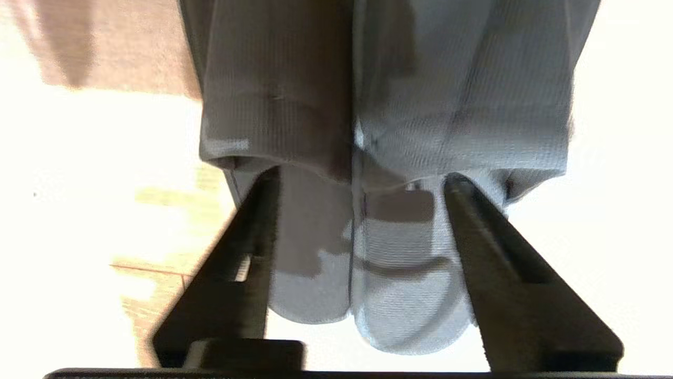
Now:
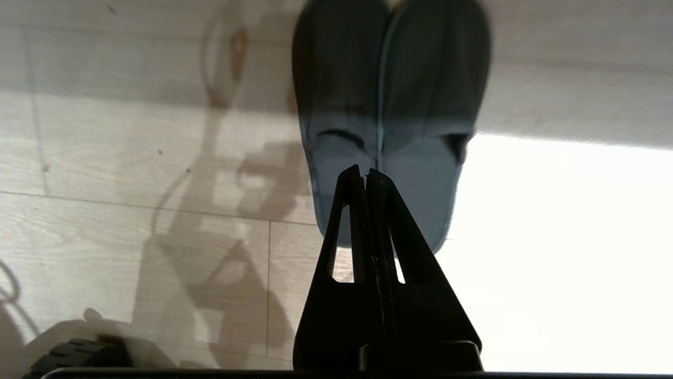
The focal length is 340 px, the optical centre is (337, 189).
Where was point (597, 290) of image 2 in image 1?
out of view
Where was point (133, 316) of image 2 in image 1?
out of view
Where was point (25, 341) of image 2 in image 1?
out of view
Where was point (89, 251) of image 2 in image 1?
out of view
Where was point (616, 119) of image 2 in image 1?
out of view
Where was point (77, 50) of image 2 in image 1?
out of view
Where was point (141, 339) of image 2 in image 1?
out of view
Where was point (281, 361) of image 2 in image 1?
out of view
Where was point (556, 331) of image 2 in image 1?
out of view
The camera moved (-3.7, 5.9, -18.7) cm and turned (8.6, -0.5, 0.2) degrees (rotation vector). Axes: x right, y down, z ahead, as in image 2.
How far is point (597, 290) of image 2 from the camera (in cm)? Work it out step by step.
Same point in image 1: out of view, so can't triangulate
Depth: about 38.4 cm
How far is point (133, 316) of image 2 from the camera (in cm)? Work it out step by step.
Same point in image 1: out of view, so can't triangulate
Depth: about 45.2 cm
